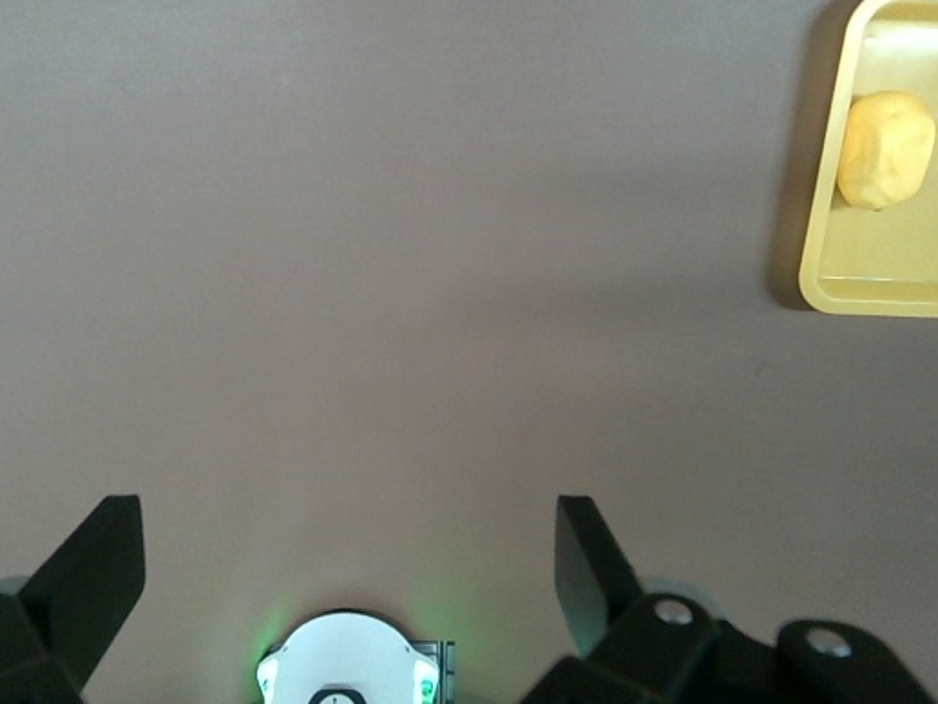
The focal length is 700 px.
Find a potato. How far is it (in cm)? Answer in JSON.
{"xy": [890, 134], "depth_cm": 53.7}
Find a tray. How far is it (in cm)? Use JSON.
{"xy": [899, 259], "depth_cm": 60.0}
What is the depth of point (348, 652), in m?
0.685
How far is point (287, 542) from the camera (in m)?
0.687
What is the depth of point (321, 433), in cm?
65.6
